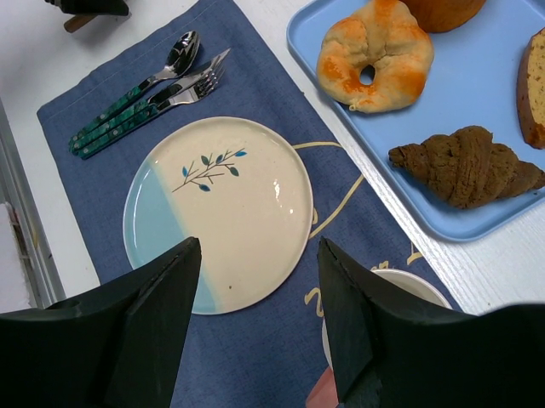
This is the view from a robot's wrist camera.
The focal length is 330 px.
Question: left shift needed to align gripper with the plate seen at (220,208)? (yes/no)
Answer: yes

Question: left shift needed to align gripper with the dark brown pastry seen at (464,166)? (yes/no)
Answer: no

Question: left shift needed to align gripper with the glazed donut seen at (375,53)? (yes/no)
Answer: no

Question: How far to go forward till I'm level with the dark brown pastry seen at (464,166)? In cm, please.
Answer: around 11.0 cm

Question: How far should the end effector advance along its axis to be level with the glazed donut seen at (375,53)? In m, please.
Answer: around 0.233 m

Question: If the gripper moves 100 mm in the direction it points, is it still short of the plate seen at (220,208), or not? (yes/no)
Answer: yes

